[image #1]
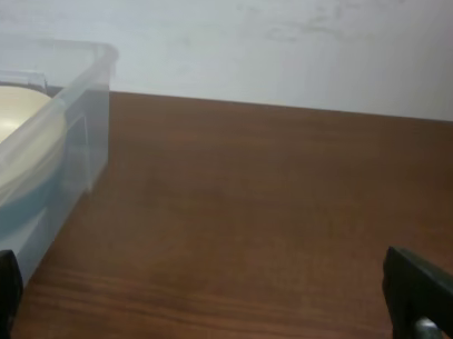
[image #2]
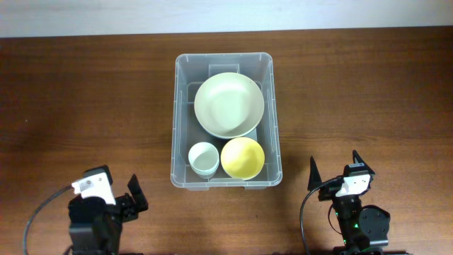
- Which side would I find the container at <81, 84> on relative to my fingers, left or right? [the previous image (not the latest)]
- Going by the photo, left.
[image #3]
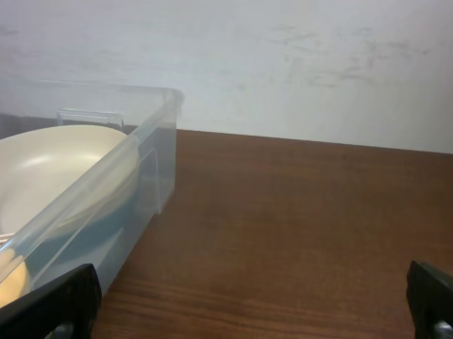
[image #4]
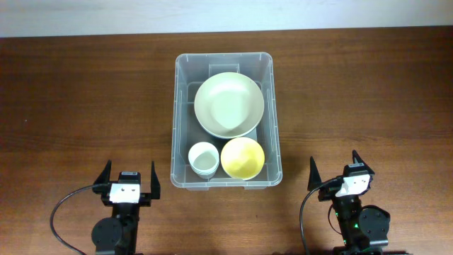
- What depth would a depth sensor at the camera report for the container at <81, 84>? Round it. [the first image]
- Roughly 12 inches from the viewpoint.
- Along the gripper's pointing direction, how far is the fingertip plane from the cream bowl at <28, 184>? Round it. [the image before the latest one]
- Looks like 10 inches.
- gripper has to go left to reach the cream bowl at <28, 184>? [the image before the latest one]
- Yes
